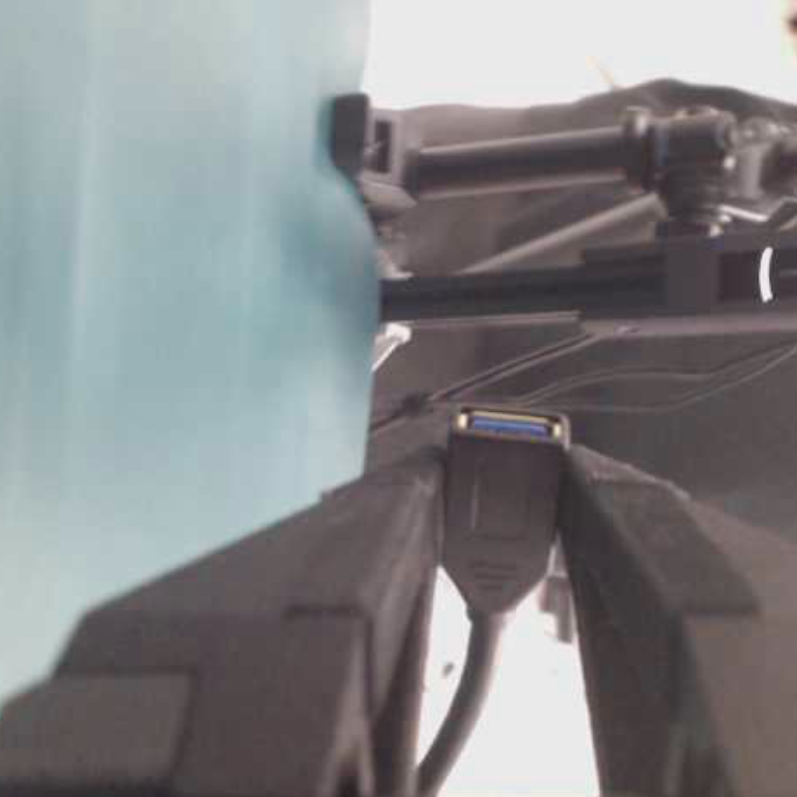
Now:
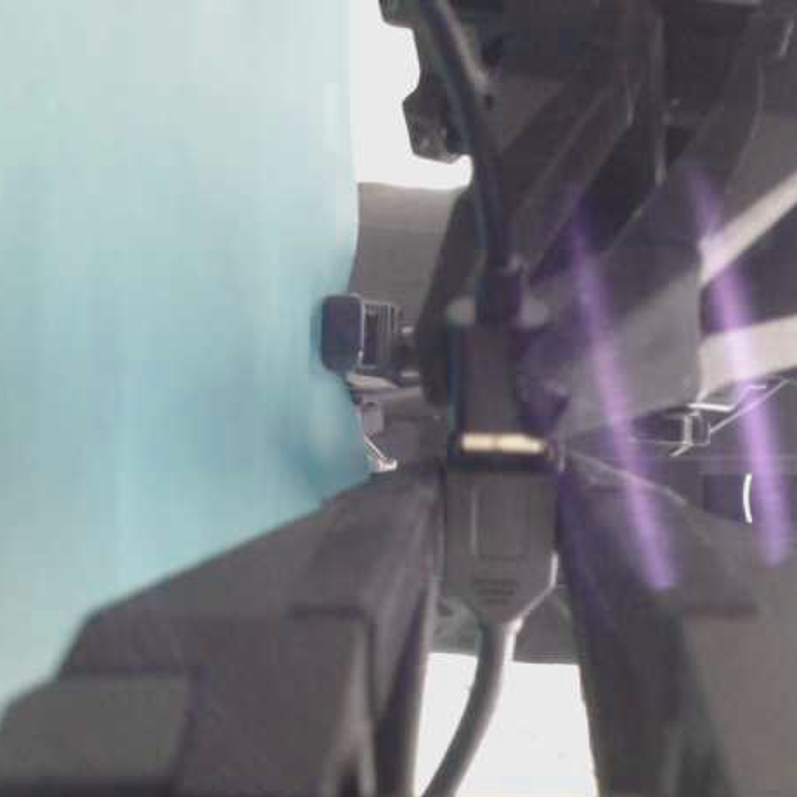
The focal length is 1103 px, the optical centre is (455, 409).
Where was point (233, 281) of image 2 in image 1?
[221, 43]
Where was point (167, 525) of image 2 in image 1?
[139, 267]
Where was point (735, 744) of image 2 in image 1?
on the gripper
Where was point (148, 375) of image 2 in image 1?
[117, 103]
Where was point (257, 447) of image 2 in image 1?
[250, 225]
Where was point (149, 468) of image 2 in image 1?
[119, 200]
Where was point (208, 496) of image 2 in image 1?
[190, 254]
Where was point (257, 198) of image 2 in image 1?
out of view
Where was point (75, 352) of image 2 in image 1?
[29, 48]
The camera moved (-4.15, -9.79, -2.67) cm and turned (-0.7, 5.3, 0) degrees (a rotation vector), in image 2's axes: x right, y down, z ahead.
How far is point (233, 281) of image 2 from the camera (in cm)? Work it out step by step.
In image 1: (221, 43)
Lens distortion: small
Without the rotation = (221, 43) rotated by (0.7, -5.3, 0) degrees = (111, 19)
Parallax in y = 19 − 281 = -262 px
Pixels from centre = 19 − 409 = -390 px
Depth = (focal length × move down − pixels from centre × move ahead) ÷ parallax = (1103 × (-9.79) − (-390) × (-2.67)) ÷ (-262) = (-10798.37 − 1041.3) ÷ (-262) = -11839.67 ÷ (-262) = 45.2 cm
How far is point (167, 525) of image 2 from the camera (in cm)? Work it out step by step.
In image 1: (139, 267)
Lens distortion: small
Without the rotation = (139, 267) rotated by (0.7, -5.3, 0) degrees = (25, 249)
Parallax in y = 249 − 525 = -276 px
Pixels from centre = 249 − 409 = -160 px
Depth = (focal length × move down − pixels from centre × move ahead) ÷ parallax = (1103 × (-9.79) − (-160) × (-2.67)) ÷ (-276) = (-10798.37 − 427.2) ÷ (-276) = -11225.57 ÷ (-276) = 40.7 cm
